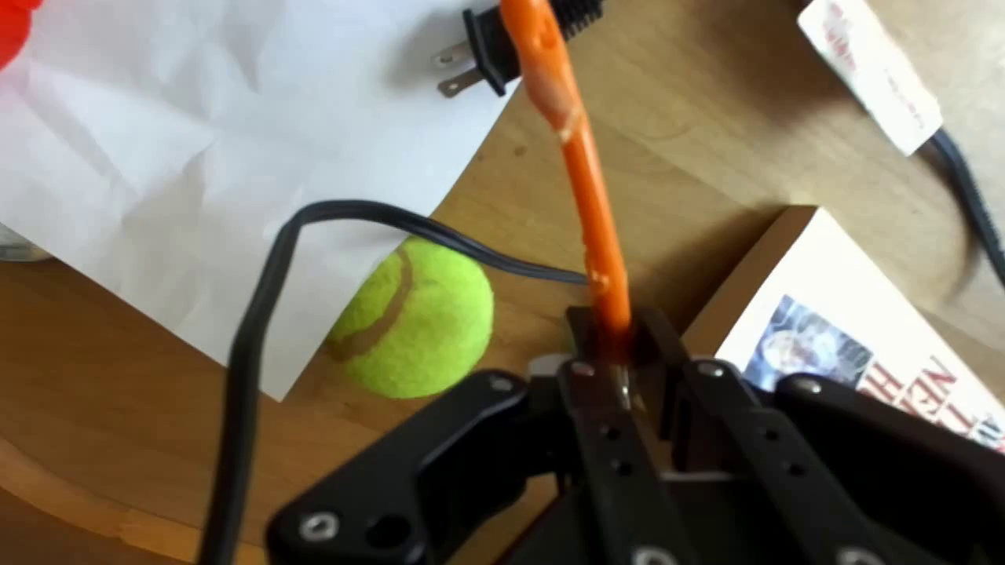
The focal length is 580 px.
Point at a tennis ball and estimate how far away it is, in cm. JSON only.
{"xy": [410, 334], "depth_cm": 18.6}
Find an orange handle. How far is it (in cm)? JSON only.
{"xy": [542, 71], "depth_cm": 12.8}
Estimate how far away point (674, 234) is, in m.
0.241
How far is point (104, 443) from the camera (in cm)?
27.6
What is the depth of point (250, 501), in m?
0.297
